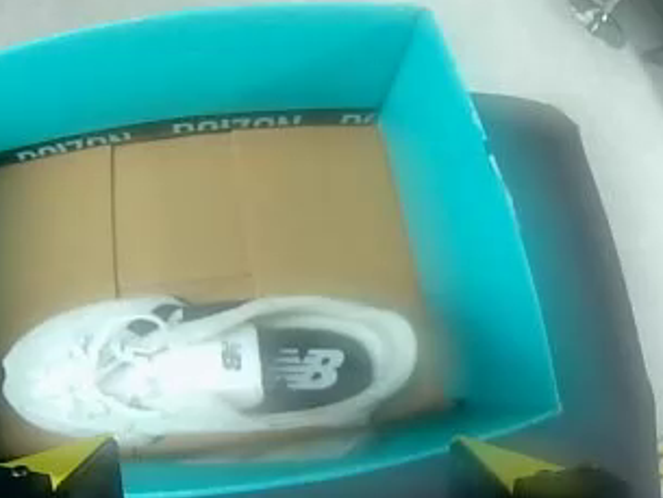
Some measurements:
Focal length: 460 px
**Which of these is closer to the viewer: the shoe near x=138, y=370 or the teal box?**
The shoe.

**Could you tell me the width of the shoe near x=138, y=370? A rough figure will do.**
Around 3 inches.

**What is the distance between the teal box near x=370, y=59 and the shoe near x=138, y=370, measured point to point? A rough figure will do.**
Around 11 inches.

